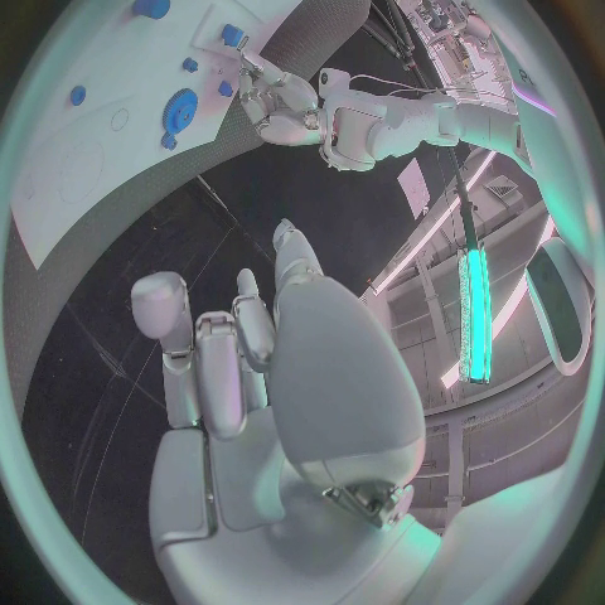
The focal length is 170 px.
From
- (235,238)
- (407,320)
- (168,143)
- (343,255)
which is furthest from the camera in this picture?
(407,320)

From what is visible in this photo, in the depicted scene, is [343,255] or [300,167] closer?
[300,167]

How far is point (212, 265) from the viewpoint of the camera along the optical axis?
806 mm

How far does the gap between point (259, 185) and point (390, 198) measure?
84.8 centimetres

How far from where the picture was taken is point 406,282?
2.726 metres

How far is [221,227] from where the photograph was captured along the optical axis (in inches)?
33.78

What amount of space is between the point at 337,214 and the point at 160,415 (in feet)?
4.113

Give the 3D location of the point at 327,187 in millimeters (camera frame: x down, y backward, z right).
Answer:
(-551, -924, 179)

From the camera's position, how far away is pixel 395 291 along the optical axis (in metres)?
2.736

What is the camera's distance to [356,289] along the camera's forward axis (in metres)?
1.216

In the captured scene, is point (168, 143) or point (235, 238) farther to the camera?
point (235, 238)

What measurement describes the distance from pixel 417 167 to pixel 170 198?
152.2cm

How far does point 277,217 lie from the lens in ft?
3.213

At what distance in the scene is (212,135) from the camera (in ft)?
0.930

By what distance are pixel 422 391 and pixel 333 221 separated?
260.6 cm

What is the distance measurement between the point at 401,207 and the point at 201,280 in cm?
129.6

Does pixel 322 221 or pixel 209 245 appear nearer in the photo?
pixel 209 245

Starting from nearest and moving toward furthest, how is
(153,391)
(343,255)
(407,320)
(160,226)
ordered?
(153,391) < (160,226) < (343,255) < (407,320)

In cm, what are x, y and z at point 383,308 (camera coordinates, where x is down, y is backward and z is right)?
(8.8, -260.2, 143.5)

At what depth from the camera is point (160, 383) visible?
0.543 metres

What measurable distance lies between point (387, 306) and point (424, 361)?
3.229 feet

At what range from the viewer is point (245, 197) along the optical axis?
0.911 metres

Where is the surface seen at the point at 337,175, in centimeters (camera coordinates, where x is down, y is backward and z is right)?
(-60.3, -89.5, 23.9)
